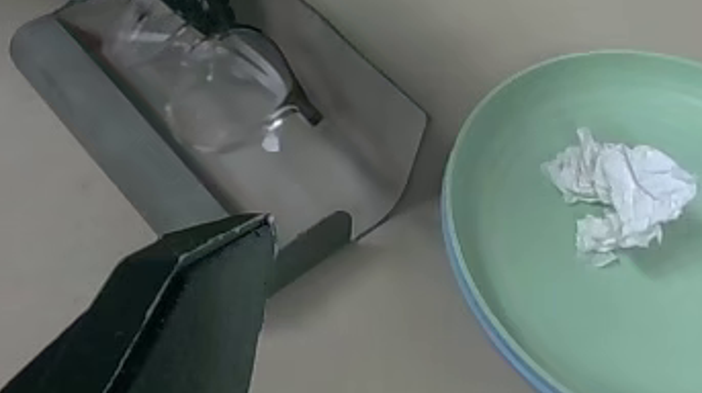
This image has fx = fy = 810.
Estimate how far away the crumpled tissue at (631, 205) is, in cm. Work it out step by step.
Actual size ≈ 4.3 cm
Endpoints: (606, 144), (648, 244)
Apparent size = √((648 − 606)² + (244 − 144)²) = 108 px
Depth = focal length × actual size / apparent size = 810 × 4.3 / 108 = 32.2 cm
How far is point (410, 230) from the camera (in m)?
0.32
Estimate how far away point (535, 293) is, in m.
0.30
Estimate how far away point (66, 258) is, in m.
0.29
